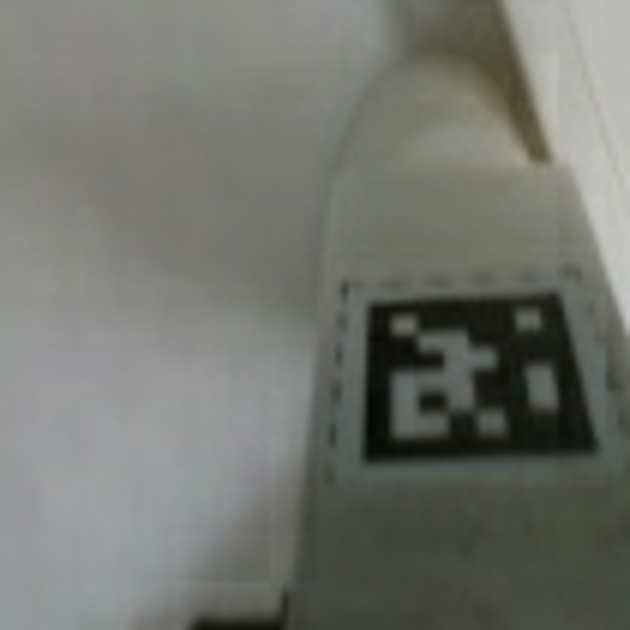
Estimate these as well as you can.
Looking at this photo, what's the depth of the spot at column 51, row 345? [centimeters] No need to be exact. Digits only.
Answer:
16
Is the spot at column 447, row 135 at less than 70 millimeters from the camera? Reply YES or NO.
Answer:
NO
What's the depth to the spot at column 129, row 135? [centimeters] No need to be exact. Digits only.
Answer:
15
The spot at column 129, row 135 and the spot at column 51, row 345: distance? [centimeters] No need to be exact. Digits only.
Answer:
2
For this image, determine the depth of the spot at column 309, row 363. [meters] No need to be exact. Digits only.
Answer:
0.15
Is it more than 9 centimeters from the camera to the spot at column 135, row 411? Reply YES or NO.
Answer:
YES
